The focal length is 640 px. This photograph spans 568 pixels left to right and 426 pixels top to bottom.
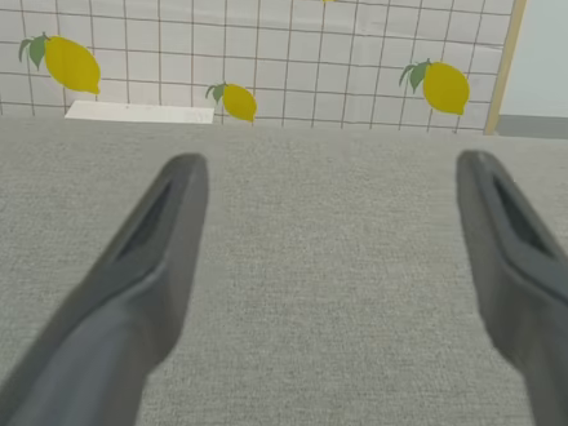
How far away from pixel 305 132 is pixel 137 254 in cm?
40.8

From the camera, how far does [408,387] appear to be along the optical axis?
0.277m

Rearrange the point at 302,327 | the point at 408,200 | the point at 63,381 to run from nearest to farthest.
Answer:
the point at 63,381, the point at 302,327, the point at 408,200

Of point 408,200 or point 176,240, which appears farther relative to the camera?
point 408,200

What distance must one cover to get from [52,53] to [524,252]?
3.157ft

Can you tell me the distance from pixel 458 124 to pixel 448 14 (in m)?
0.187

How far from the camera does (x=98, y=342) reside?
0.074 metres

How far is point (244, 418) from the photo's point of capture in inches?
10.25

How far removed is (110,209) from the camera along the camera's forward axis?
365 millimetres

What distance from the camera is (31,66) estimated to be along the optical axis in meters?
0.943

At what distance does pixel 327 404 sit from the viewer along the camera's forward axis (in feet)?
0.880

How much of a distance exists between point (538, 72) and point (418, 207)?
35.14 inches

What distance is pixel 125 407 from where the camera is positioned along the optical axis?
3.03 inches

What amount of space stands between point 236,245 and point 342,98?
688mm

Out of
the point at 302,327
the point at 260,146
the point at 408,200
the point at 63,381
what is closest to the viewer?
the point at 63,381

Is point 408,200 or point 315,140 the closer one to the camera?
point 408,200

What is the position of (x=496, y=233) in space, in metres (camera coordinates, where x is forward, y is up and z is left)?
(0.087, -0.003, -0.029)

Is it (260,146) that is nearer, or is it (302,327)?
(302,327)

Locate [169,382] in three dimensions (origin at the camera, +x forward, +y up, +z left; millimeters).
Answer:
(272, -69, 47)

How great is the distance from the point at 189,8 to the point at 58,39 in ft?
0.660

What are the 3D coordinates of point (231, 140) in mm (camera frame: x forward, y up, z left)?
(461, 55, 38)

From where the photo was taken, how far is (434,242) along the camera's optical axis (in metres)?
0.360

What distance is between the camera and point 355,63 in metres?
0.959
